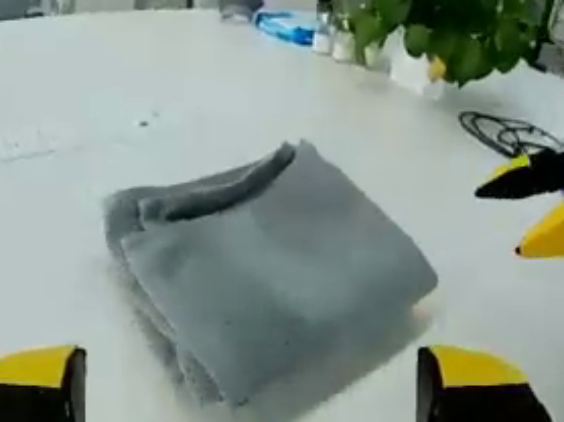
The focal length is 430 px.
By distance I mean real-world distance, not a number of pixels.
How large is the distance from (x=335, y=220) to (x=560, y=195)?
0.457 meters

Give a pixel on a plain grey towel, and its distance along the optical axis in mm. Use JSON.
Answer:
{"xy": [268, 266], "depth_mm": 265}

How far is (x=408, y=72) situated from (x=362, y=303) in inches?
24.81

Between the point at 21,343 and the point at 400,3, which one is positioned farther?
the point at 400,3

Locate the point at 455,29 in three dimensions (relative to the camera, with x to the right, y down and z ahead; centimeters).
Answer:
(29.3, -29.3, 62.8)

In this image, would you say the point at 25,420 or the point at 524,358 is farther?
the point at 524,358

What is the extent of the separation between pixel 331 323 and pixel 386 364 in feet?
0.224

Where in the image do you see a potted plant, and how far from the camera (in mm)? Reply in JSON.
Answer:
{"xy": [451, 9], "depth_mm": 623}

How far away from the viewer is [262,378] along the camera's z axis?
0.217 metres

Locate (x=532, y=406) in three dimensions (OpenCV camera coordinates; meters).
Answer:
(0.053, 0.043, 0.074)

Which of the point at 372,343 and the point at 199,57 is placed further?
the point at 199,57

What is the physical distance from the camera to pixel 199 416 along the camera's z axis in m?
0.222

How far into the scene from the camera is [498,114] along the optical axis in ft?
2.595

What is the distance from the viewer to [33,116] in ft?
1.469

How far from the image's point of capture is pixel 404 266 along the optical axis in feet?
0.931

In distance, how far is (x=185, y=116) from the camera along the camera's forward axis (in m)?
0.520

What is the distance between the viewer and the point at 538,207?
50.8cm

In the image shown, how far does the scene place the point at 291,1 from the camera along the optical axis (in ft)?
10.495
